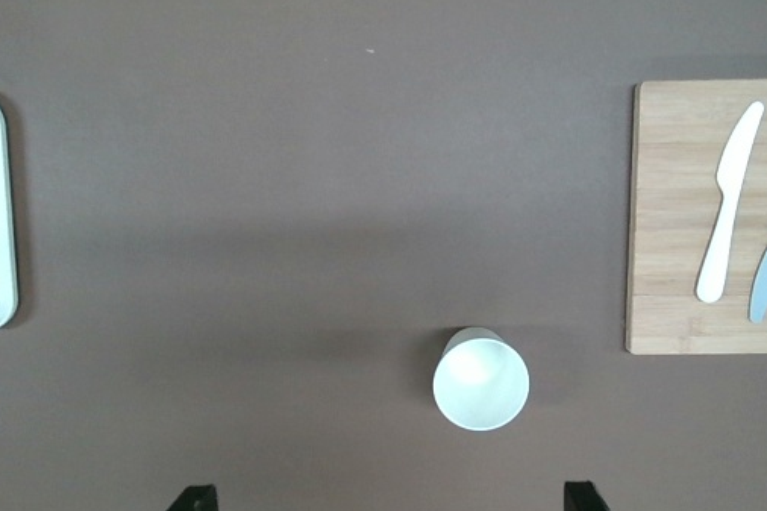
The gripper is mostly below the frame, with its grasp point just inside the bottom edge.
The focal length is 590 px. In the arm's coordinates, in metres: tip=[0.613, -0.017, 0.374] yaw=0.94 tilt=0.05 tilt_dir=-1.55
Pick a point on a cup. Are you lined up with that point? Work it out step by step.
Cup: pixel (481, 381)
Going straight down, the gripper lands at: (429, 283)
Gap right in the picture ~ 0.046 m
Gap up in the picture ~ -0.087 m
Picture right, in the arm's axes = (cos(yaw), sin(yaw)) = (cos(0.94), sin(0.94)) = (0.590, 0.808)
Picture up, in the arm's axes = (-sin(yaw), cos(yaw)) = (-0.808, 0.590)
Move = gap right * picture right + gap up * picture up = 0.046 * (0.590, 0.808) + (-0.087) * (-0.808, 0.590) = (0.097, -0.014) m
New position = tip + move = (0.613, -0.017) + (0.097, -0.014) = (0.710, -0.031) m
Length of the move = sqrt(0.097**2 + (-0.014)**2) = 0.098 m
Lined up (within 0.02 m)? 0.098 >= 0.02, so no
